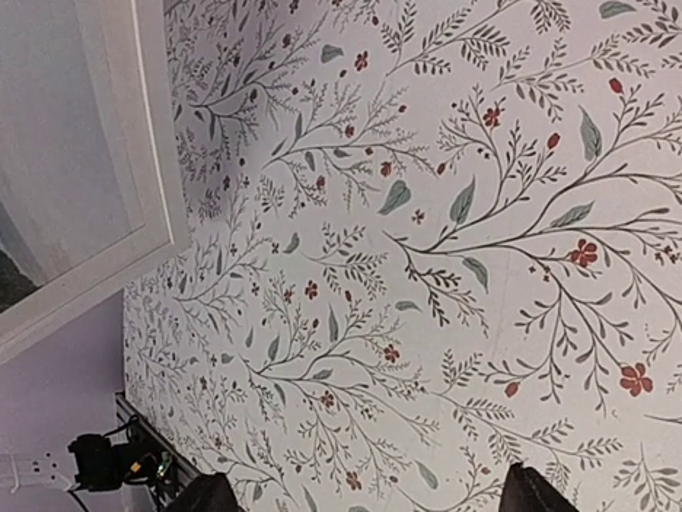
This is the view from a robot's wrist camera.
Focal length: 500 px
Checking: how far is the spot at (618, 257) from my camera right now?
23.7 cm.
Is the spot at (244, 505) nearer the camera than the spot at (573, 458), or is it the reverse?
The spot at (573, 458).
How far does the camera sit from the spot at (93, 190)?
40.8 cm.
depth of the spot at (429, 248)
33.7 cm.
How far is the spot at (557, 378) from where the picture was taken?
26.3 cm.
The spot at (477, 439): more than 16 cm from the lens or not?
Yes.
